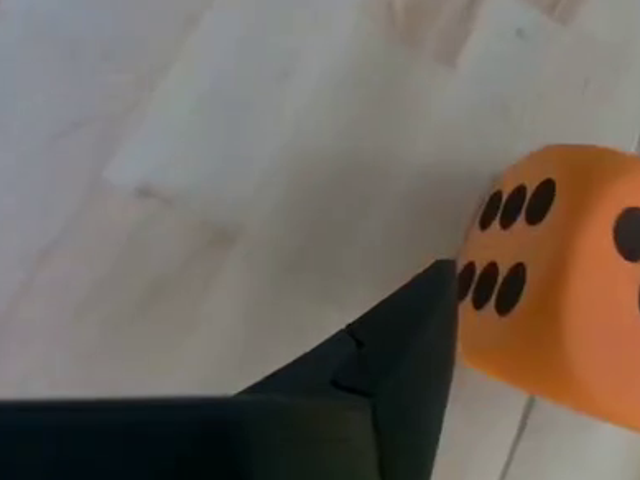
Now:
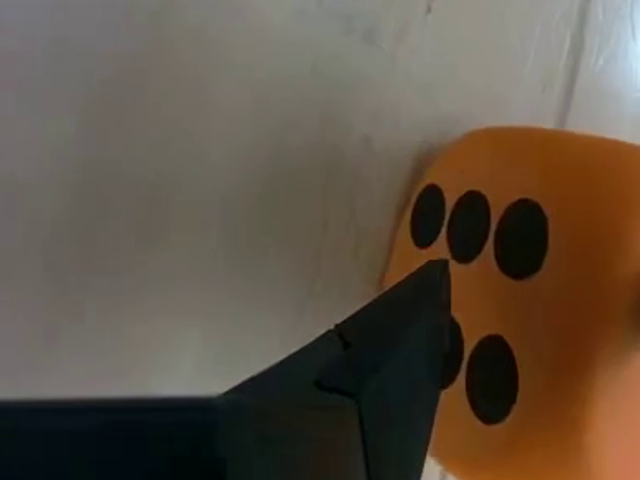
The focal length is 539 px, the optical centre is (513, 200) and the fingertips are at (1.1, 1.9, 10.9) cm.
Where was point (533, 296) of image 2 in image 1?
[541, 235]
